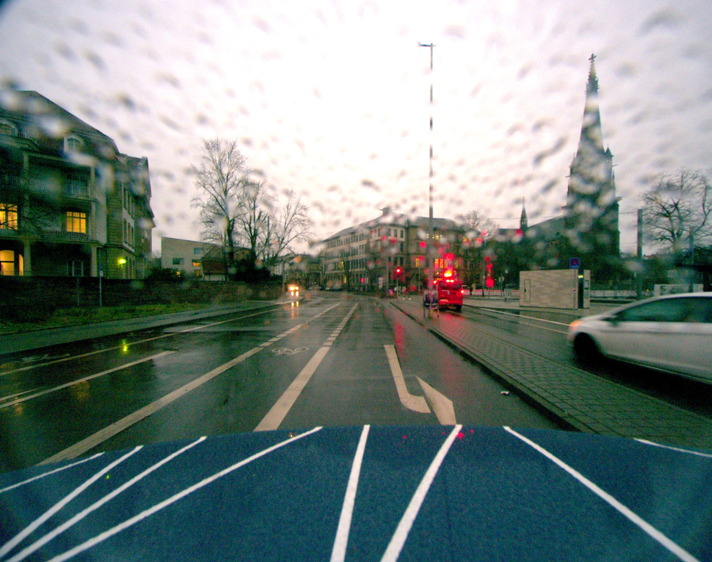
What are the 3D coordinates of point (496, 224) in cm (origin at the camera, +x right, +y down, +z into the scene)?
(3372, -1339, 6405)

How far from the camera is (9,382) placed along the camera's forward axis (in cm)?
557

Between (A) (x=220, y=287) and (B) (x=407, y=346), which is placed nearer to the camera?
(B) (x=407, y=346)

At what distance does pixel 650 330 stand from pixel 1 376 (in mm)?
12259

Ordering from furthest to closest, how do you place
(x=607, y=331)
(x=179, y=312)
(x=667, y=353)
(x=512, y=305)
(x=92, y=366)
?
(x=512, y=305) → (x=179, y=312) → (x=92, y=366) → (x=607, y=331) → (x=667, y=353)

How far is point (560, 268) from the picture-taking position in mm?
15311

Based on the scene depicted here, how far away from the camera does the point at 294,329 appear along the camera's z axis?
11563 millimetres

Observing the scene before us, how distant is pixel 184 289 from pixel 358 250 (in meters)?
56.9

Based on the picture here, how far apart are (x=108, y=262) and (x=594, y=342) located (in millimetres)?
42401

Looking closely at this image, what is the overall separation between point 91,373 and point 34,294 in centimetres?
2223

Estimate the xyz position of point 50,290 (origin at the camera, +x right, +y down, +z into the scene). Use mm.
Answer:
(-22006, 693, 20771)

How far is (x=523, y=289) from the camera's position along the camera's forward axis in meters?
20.5

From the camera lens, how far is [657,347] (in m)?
3.80

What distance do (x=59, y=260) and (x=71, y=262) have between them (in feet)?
3.22

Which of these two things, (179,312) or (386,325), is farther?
(179,312)

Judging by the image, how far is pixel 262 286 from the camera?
3578 cm

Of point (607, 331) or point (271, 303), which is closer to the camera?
point (607, 331)

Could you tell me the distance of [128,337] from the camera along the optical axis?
1040 cm

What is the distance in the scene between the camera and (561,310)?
1820 cm

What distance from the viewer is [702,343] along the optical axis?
11.0 feet

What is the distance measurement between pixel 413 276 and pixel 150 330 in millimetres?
66316

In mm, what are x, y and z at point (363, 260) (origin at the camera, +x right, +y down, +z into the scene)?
(2248, -5351, 71300)

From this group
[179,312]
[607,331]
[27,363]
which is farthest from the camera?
[179,312]
